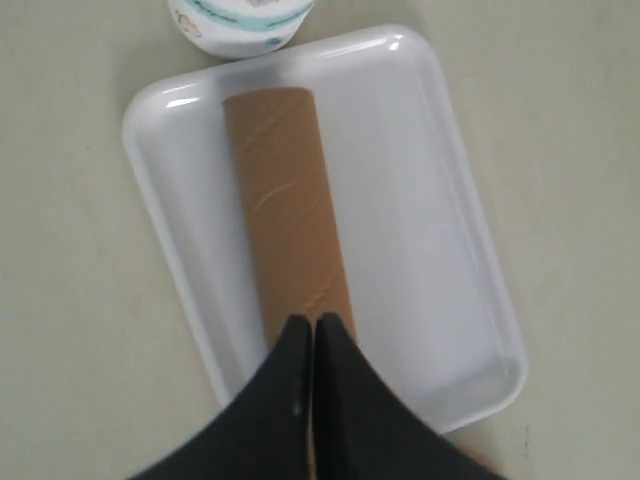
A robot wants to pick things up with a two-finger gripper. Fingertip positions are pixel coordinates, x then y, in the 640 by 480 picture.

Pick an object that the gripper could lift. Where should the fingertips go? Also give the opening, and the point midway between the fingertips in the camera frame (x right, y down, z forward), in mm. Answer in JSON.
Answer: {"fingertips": [[224, 226], [343, 204]], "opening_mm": 70, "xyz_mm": [-19, -2, 282]}

